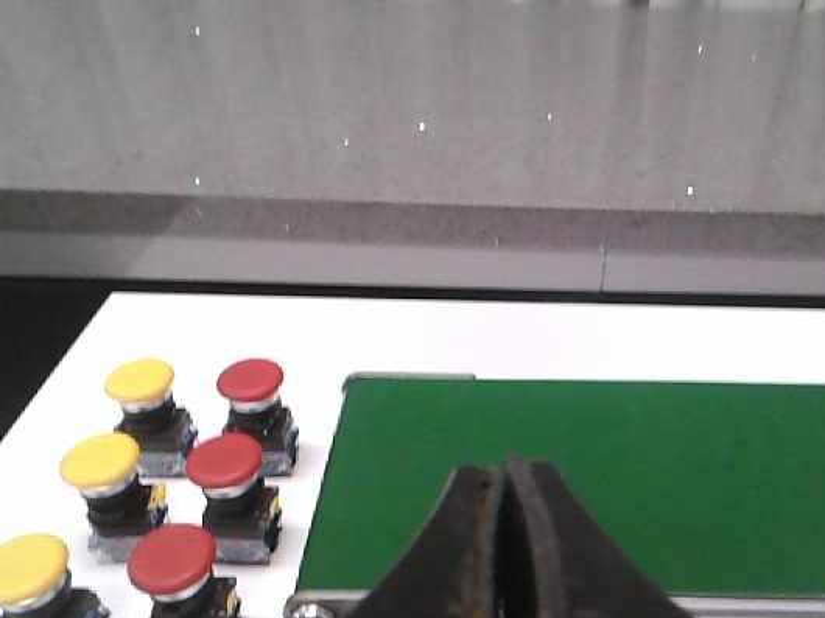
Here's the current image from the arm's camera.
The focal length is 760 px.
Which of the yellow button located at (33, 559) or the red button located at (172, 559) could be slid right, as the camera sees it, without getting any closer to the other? the red button
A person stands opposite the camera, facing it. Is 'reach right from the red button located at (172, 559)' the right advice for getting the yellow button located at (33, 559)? yes
